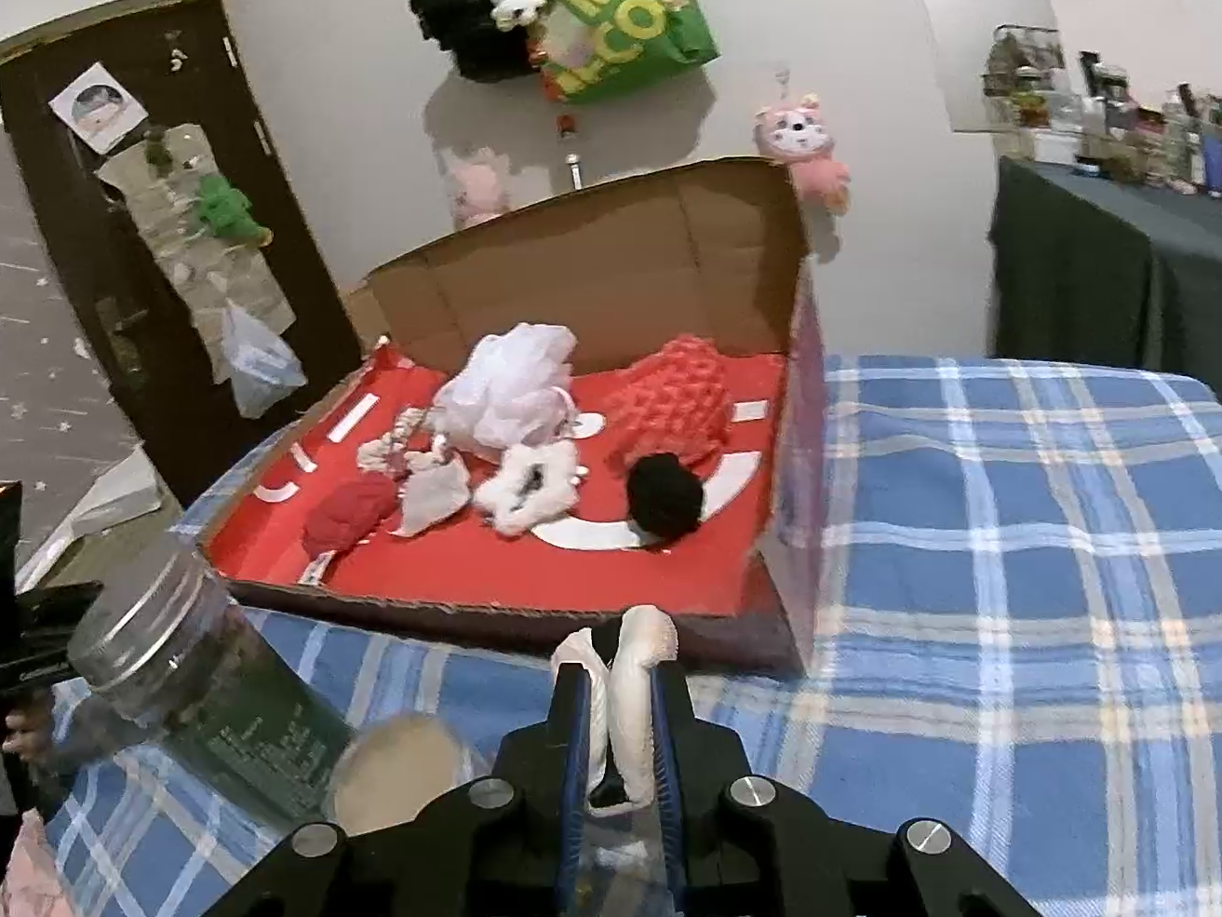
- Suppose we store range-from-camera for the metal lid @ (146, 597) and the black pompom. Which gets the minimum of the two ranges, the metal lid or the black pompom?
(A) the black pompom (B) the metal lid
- (B)
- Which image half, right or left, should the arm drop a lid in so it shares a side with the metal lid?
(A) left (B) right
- (A)
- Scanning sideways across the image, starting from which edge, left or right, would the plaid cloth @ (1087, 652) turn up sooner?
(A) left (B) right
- (B)
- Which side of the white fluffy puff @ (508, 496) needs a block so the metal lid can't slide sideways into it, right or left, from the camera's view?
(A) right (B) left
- (B)
